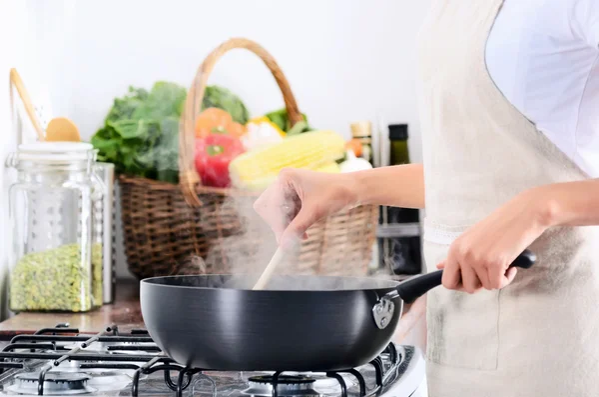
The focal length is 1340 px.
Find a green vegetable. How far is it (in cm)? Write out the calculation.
Position in the image: (153, 128)
Opposite edges: (99, 154), (231, 92)
Apparent span = sqrt((231 - 99)^2 + (154 - 92)^2) = 146 px
Actual span ≈ 21.6 cm
Depth = focal length * actual span / apparent span = 1340 * 21.6 / 146 = 198.2 cm
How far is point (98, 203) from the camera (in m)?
1.867
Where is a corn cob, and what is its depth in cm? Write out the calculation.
Position in the image: (287, 157)
Opposite edges: (230, 174), (343, 140)
Apparent span = sqrt((343 - 230)^2 + (174 - 140)^2) = 118 px
Actual span ≈ 17.4 cm
Depth = focal length * actual span / apparent span = 1340 * 17.4 / 118 = 197.6 cm
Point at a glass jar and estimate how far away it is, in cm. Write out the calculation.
Position in the image: (55, 228)
Opposite edges: (55, 142), (55, 310)
Apparent span = 310 - 142 = 168 px
Actual span ≈ 22.7 cm
Depth = focal length * actual span / apparent span = 1340 * 22.7 / 168 = 181.1 cm
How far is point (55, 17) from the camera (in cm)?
203.5
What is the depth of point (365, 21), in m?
2.240
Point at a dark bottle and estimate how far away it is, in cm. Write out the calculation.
Position in the image: (400, 218)
Opposite edges: (398, 124), (402, 274)
Apparent span = sqrt((402 - 398)^2 + (274 - 124)^2) = 150 px
Actual span ≈ 24.6 cm
Depth = focal length * actual span / apparent span = 1340 * 24.6 / 150 = 219.8 cm
